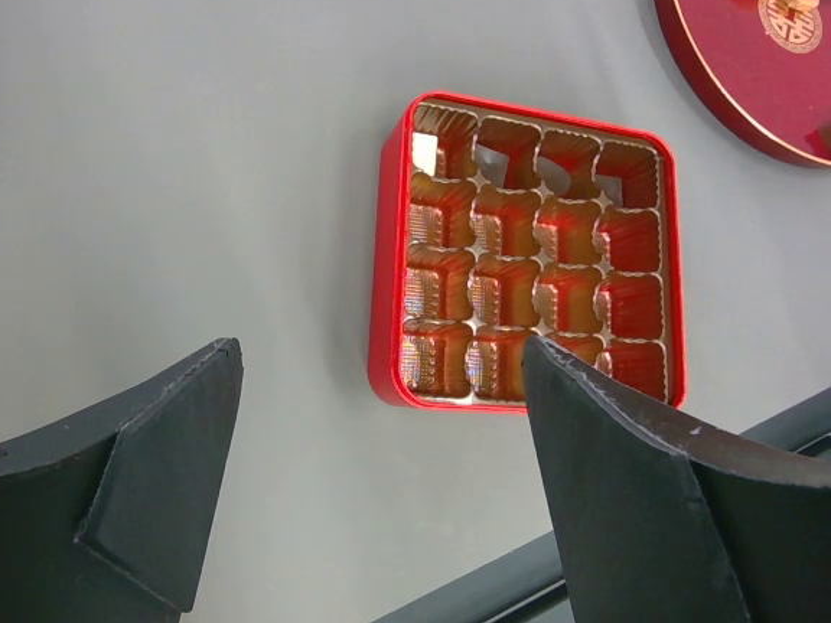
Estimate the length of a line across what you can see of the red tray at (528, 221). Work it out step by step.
True size: about 19.1 cm
Edge pixels: (377, 247), (678, 264)
Size in the image = sqrt((678 - 377)^2 + (264 - 247)^2) = 301 px
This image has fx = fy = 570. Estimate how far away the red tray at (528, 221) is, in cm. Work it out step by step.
Distance from the camera = focal length * true size / size in the image = 570 * 19.1 / 301 = 36.2 cm
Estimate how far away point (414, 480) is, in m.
0.34
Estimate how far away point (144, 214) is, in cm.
33.0
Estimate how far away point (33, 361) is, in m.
0.30
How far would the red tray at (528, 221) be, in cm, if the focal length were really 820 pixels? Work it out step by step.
Distance from the camera = focal length * true size / size in the image = 820 * 19.1 / 301 = 52.0 cm
